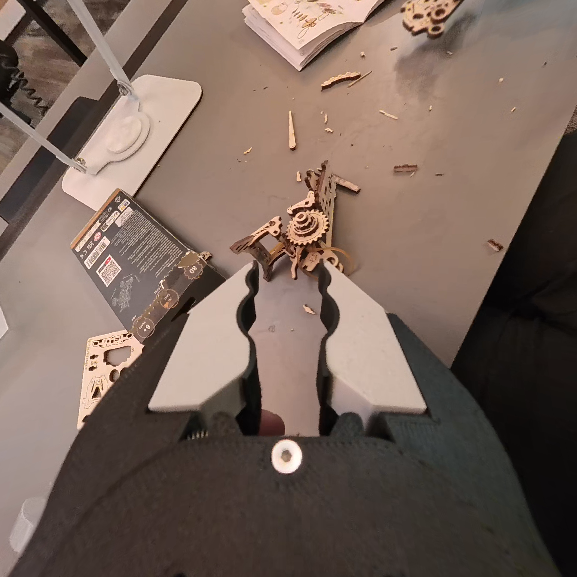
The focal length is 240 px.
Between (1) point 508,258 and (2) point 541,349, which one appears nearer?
(2) point 541,349

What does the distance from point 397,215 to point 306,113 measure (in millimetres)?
164

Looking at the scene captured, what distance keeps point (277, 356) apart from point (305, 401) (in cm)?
4.1

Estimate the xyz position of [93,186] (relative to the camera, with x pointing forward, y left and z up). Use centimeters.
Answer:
(34.5, 27.8, 14.6)

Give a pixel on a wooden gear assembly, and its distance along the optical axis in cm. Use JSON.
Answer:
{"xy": [304, 230], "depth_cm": 18.0}

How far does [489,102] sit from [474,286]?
0.550 feet

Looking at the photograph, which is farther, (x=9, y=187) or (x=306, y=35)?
(x=9, y=187)

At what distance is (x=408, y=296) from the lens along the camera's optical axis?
0.612 feet

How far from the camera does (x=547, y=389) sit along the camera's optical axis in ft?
0.487

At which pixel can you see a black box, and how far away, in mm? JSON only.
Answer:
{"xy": [125, 249], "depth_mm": 255}

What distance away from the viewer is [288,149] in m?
0.262

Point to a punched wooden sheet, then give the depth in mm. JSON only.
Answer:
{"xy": [106, 368], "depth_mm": 248}

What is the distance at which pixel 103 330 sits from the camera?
26.9 centimetres

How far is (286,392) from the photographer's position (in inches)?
7.63

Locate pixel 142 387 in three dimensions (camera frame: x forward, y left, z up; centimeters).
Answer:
(6.7, 4.0, -2.7)

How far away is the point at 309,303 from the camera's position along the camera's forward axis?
0.208 m

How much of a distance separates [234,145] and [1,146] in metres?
3.216

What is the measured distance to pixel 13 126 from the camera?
6.894 feet

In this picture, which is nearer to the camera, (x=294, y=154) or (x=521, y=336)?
(x=521, y=336)

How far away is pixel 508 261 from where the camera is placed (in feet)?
0.636
